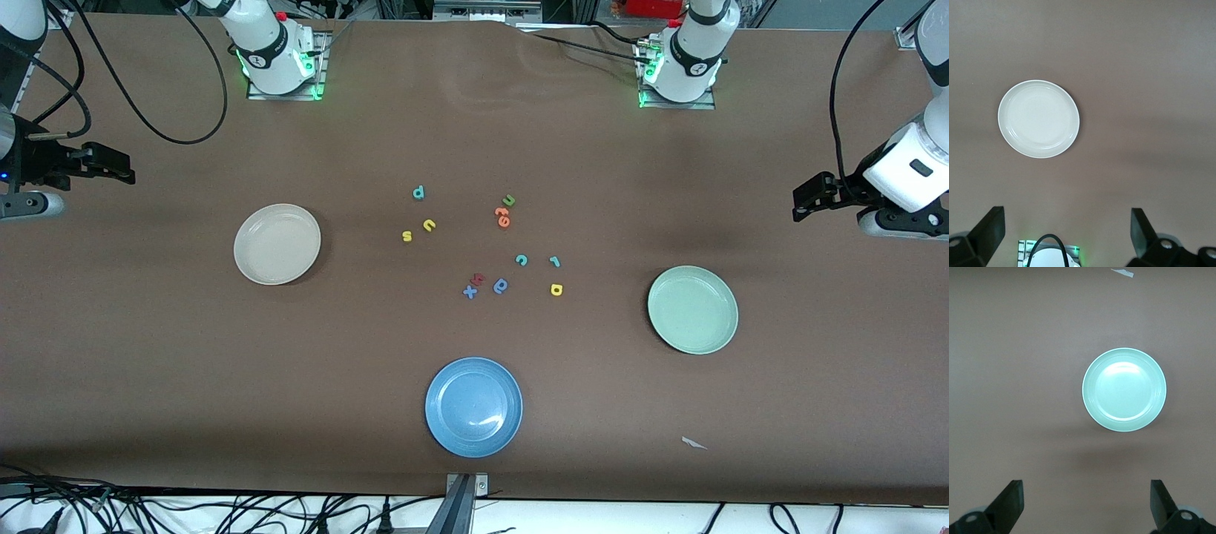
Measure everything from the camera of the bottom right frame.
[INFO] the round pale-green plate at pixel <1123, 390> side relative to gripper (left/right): Right
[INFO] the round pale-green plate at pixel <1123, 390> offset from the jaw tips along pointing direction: 369 mm
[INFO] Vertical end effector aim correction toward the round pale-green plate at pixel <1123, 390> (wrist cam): Up
